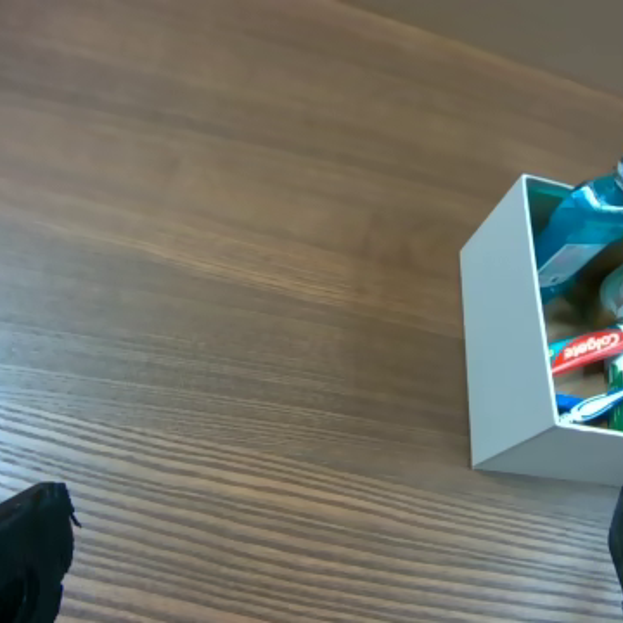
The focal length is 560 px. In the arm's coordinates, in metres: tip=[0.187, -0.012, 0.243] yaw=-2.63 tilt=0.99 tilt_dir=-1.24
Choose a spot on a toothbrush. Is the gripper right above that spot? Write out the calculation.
Toothbrush: at (596, 405)
Where the gripper would land: (220, 590)
Gap right in the picture ~ 0.254 m
Gap up in the picture ~ 0.124 m
Picture right, in the arm's axes = (cos(yaw), sin(yaw)) = (cos(-2.63), sin(-2.63)) = (-0.872, -0.490)
Picture up, in the arm's axes = (-sin(yaw), cos(yaw)) = (0.490, -0.872)
Move = gap right * picture right + gap up * picture up = 0.254 * (-0.872, -0.490) + 0.124 * (0.490, -0.872) = (-0.161, -0.233) m
Goal = tip + move = (0.187, -0.012) + (-0.161, -0.233) = (0.026, -0.245) m
Distance to move = sqrt((-0.161)**2 + (-0.233)**2) = 0.283 m
Lined up (within 0.02 m)? 0.283 >= 0.02, so no
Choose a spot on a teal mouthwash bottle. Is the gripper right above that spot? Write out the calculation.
Teal mouthwash bottle: at (611, 201)
Where the gripper would land: (220, 590)
Gap right in the picture ~ 0.206 m
Gap up in the picture ~ 0.217 m
Picture right, in the arm's axes = (cos(yaw), sin(yaw)) = (cos(-2.63), sin(-2.63)) = (-0.872, -0.490)
Picture up, in the arm's axes = (-sin(yaw), cos(yaw)) = (0.490, -0.872)
Move = gap right * picture right + gap up * picture up = 0.206 * (-0.872, -0.490) + 0.217 * (0.490, -0.872) = (-0.073, -0.290) m
Goal = tip + move = (0.187, -0.012) + (-0.073, -0.290) = (0.114, -0.302) m
Distance to move = sqrt((-0.073)**2 + (-0.290)**2) = 0.299 m
Lined up (within 0.02 m)? 0.299 >= 0.02, so no
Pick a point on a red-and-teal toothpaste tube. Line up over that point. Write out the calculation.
Red-and-teal toothpaste tube: at (584, 348)
Where the gripper would land: (220, 590)
Gap right in the picture ~ 0.250 m
Gap up in the picture ~ 0.168 m
Picture right, in the arm's axes = (cos(yaw), sin(yaw)) = (cos(-2.63), sin(-2.63)) = (-0.872, -0.490)
Picture up, in the arm's axes = (-sin(yaw), cos(yaw)) = (0.490, -0.872)
Move = gap right * picture right + gap up * picture up = 0.250 * (-0.872, -0.490) + 0.168 * (0.490, -0.872) = (-0.136, -0.269) m
Goal = tip + move = (0.187, -0.012) + (-0.136, -0.269) = (0.051, -0.281) m
Distance to move = sqrt((-0.136)**2 + (-0.269)**2) = 0.301 m
Lined up to begin with (within 0.02 m)? 0.301 >= 0.02, so no
